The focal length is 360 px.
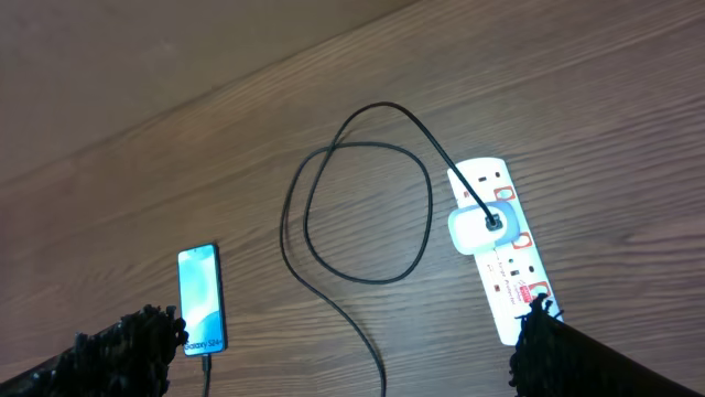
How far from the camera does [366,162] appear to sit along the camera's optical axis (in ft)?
1.62

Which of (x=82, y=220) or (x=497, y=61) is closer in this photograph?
(x=497, y=61)

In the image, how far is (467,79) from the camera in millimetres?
464

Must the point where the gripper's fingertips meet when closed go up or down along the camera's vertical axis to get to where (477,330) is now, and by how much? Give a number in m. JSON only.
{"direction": "down", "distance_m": 0.118}

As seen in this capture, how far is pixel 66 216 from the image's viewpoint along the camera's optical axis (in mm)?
695

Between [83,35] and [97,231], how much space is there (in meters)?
0.35

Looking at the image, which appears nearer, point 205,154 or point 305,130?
point 305,130

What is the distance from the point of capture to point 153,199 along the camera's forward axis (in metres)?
0.62

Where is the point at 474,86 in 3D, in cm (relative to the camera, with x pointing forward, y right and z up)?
(45.9, 16.1, 14.2)

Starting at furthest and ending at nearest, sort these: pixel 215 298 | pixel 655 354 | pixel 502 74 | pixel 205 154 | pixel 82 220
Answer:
1. pixel 82 220
2. pixel 205 154
3. pixel 215 298
4. pixel 502 74
5. pixel 655 354

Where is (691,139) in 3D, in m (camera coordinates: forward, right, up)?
(0.369, 0.357, 0.060)

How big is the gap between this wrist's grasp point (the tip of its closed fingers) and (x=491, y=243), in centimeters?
31.1

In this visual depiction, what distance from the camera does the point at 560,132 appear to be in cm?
41.4

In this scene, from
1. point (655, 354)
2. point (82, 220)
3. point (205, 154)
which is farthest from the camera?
point (82, 220)

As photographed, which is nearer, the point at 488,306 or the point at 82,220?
the point at 488,306

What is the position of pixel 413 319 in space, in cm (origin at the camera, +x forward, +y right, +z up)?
(43.5, 7.9, -14.9)

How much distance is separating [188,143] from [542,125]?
54.1 centimetres

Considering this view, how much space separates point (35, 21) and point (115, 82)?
4.99 inches

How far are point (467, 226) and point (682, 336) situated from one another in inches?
8.89

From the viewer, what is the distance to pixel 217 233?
1.836 ft

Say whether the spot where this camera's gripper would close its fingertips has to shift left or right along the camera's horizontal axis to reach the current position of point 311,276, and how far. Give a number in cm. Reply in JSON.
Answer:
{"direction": "left", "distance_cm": 5.2}

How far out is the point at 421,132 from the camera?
1.551 ft

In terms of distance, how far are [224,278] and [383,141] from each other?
313 mm

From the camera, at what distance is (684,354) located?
341 millimetres

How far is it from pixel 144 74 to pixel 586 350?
641 mm

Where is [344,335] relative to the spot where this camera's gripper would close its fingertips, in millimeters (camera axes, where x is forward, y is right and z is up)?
(366, -6, -144)

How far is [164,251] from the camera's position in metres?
0.59
